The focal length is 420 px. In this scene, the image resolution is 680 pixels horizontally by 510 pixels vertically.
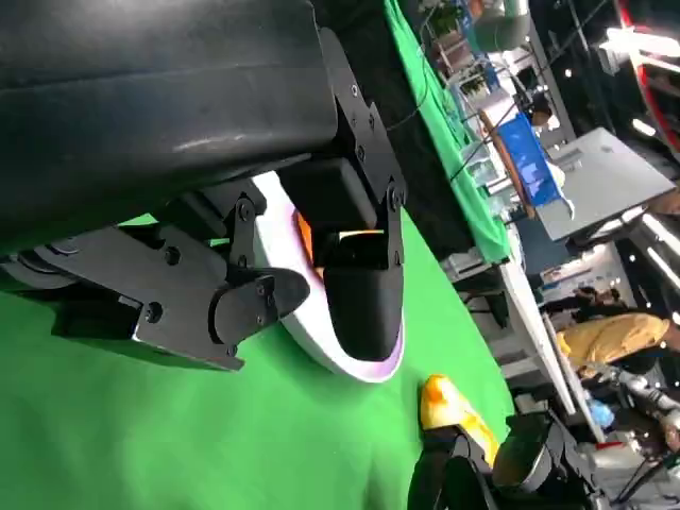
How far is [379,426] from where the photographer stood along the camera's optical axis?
318mm

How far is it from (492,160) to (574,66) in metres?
5.677

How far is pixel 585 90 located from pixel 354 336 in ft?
21.876

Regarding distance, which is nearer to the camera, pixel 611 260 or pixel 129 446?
pixel 129 446

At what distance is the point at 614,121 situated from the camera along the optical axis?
5.586m

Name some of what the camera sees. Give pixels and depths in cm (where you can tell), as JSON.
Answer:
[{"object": "plated bread", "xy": [305, 228]}, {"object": "plate", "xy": [318, 346], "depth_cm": 24.5}]

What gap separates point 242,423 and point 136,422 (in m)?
0.057

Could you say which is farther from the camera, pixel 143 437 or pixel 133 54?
pixel 143 437

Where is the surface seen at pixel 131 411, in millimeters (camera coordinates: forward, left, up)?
(157, 81, -59)

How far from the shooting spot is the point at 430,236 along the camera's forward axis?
41.96 inches

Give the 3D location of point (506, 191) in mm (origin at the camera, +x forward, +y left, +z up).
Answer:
(1030, -396, 161)

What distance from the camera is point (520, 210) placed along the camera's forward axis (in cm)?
127.0

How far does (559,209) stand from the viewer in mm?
1336

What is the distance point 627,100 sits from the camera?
5.443 metres

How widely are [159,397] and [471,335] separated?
61.9 centimetres

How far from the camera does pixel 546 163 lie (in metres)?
1.040

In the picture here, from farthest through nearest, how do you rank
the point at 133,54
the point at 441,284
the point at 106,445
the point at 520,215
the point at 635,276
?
the point at 635,276, the point at 520,215, the point at 441,284, the point at 106,445, the point at 133,54

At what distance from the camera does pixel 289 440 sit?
226mm
